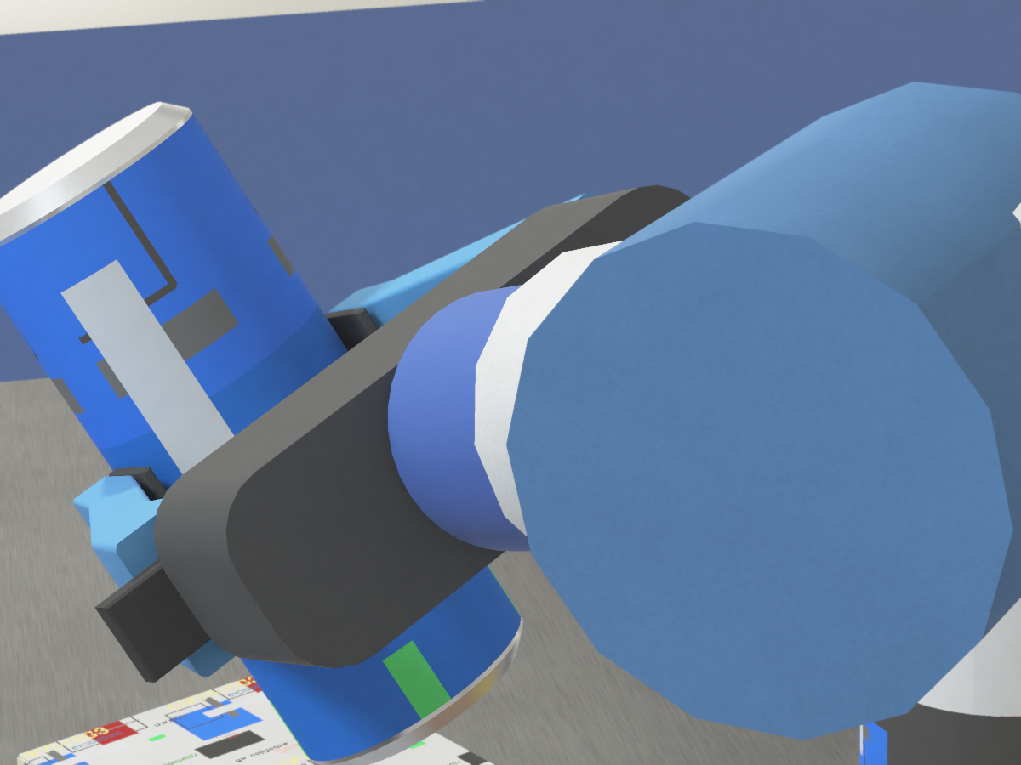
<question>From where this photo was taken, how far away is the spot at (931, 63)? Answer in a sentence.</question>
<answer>The camera's distance to the spot at (931, 63) comes out to 197.7 in.</answer>
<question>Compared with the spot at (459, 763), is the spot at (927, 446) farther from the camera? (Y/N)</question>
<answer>N</answer>
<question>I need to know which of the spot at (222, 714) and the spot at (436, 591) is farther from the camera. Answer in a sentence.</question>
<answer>Depth comparison of the spot at (222, 714) and the spot at (436, 591): the farther is the spot at (222, 714).</answer>
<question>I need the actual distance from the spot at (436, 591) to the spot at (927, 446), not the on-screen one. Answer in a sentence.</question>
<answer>The spot at (436, 591) and the spot at (927, 446) are 6.3 in apart.</answer>
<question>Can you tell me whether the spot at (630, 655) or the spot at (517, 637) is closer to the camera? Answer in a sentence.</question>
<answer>Of the spot at (630, 655) and the spot at (517, 637), the lower depth value goes to the spot at (630, 655).</answer>
